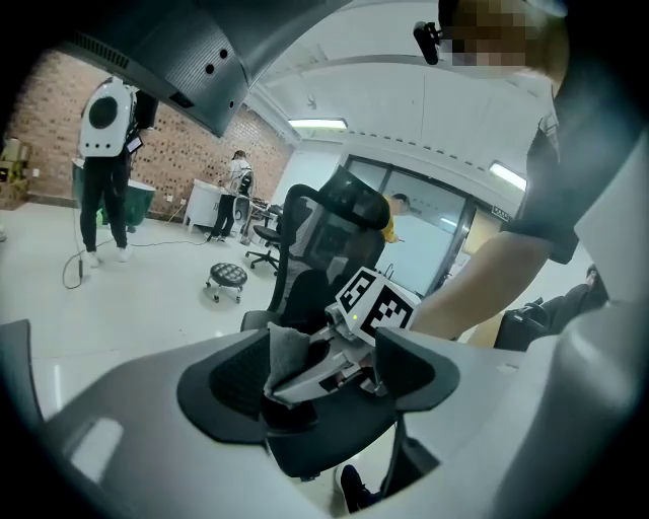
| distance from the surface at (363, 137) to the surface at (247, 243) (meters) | 3.22 |
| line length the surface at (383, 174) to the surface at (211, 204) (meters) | 3.42 |
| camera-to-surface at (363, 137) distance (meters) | 2.63 |
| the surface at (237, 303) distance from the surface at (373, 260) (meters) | 1.28 |
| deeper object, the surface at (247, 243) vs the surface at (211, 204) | surface at (247, 243) |
